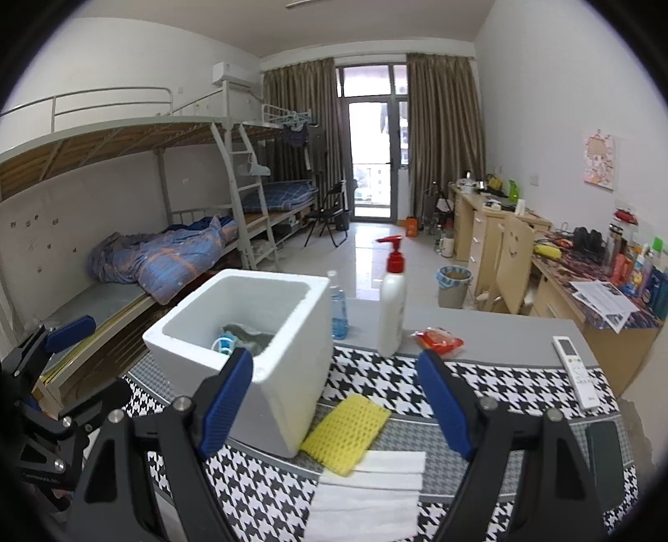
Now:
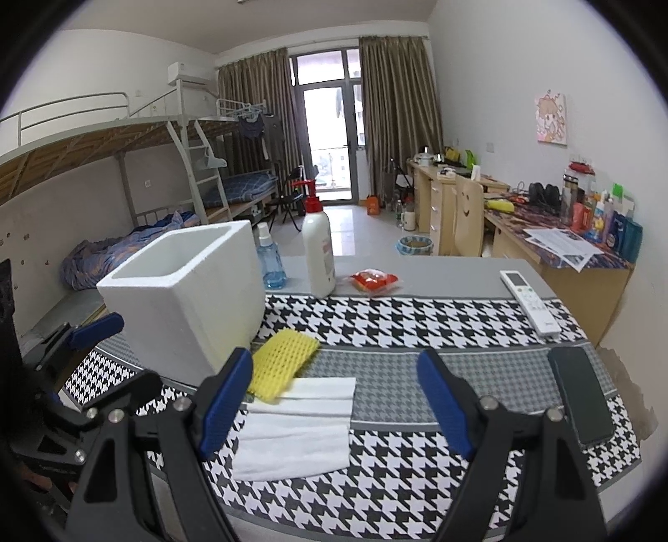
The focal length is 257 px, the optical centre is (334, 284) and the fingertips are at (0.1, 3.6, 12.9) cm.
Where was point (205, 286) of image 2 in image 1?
[289, 367]
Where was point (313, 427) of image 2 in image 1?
[384, 501]
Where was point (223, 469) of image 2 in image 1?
[293, 536]
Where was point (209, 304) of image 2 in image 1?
[290, 383]
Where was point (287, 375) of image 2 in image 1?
[361, 448]
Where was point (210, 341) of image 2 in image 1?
[287, 423]
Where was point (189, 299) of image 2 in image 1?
[275, 390]
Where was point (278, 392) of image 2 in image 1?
[352, 466]
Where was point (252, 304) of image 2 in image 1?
[322, 367]
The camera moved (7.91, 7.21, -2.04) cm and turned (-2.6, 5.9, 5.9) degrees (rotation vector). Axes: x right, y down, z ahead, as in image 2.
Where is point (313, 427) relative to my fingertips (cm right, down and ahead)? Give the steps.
In image 1: (384, 501)
Lens distortion: too large to triangulate
Depth by eye ≈ 23.7 cm
Right of the camera ≈ -2.2 cm
Down from the camera ≈ 15.0 cm
From the fingertips = (right, down, depth) − fingertips = (-2.2, 15.0, 23.7) − (0.1, 3.6, 12.9) = (-2.3, 11.4, 10.8) cm
Between the fingers? no
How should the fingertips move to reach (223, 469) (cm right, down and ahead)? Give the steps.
In image 1: (293, 536)
Lens distortion: too large to triangulate
Depth by eye ≈ 19.4 cm
Right of the camera ≈ -11.4 cm
Down from the camera ≈ 19.0 cm
From the fingertips = (right, down, depth) − fingertips = (-11.4, 19.0, 19.4) − (0.1, 3.6, 12.9) = (-11.5, 15.4, 6.5) cm
Between the fingers? no
